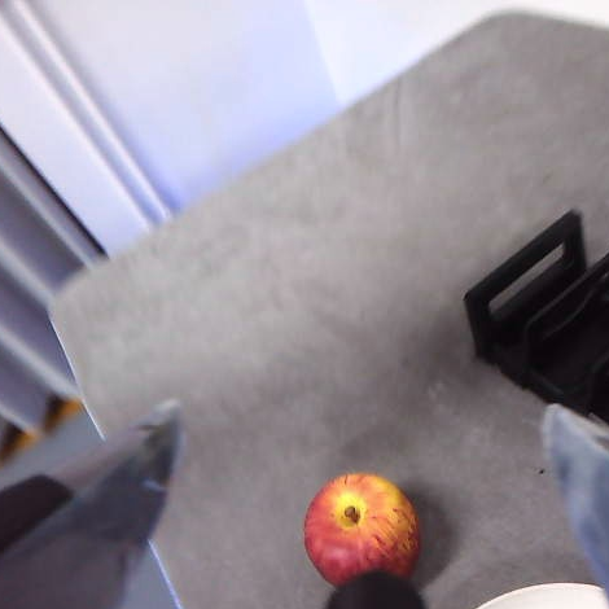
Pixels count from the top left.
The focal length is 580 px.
What's the spacing between the jaw tips and the apple? Roughly is fine. Say it as you would aloud.
Answer:
two hundred forty-four millimetres
